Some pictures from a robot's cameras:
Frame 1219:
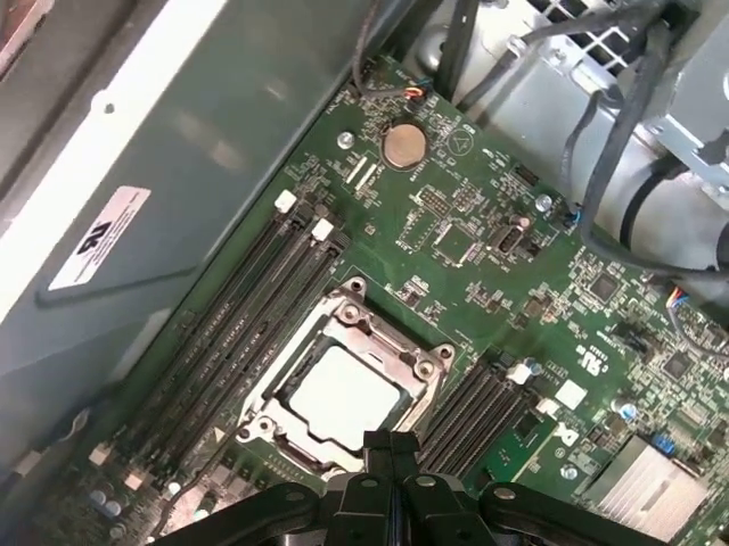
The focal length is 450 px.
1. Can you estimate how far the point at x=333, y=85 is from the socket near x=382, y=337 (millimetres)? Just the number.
121
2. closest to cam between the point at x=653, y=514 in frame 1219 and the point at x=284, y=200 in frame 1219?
point at x=284, y=200 in frame 1219
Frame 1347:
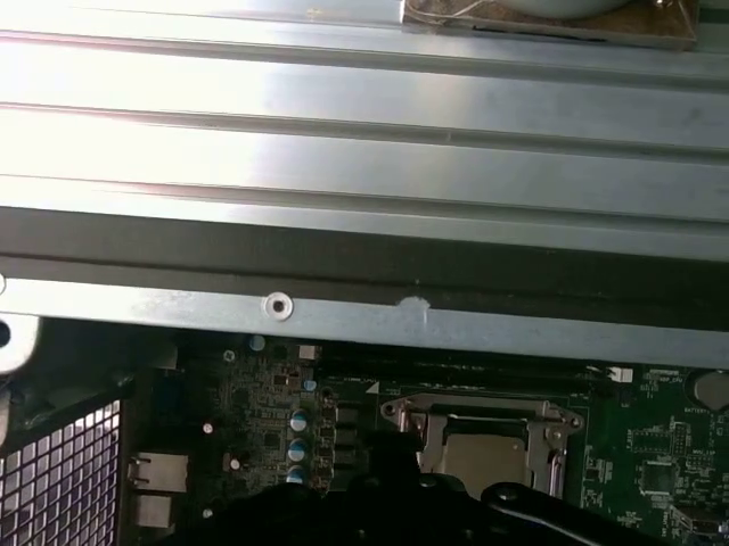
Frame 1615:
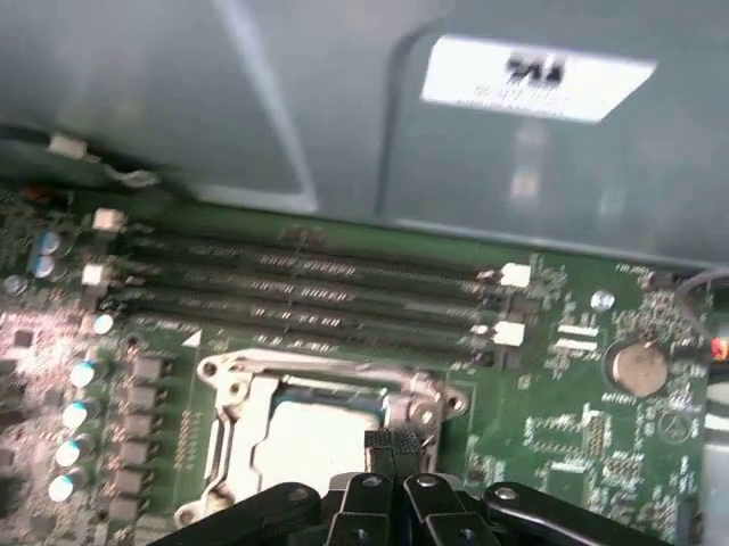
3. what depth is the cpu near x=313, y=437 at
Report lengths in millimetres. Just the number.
164
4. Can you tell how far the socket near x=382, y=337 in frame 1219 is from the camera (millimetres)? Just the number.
221
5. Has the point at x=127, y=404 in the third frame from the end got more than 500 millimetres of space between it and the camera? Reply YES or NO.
NO
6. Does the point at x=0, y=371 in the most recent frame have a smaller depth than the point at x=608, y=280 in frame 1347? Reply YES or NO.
NO
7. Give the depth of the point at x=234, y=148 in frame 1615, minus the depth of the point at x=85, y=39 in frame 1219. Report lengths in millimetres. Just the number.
59
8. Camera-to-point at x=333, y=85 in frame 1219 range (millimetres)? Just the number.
207
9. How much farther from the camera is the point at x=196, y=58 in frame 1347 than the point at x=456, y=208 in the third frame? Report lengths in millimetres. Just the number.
106
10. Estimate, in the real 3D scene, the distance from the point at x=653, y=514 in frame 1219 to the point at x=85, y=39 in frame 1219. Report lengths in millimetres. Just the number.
298
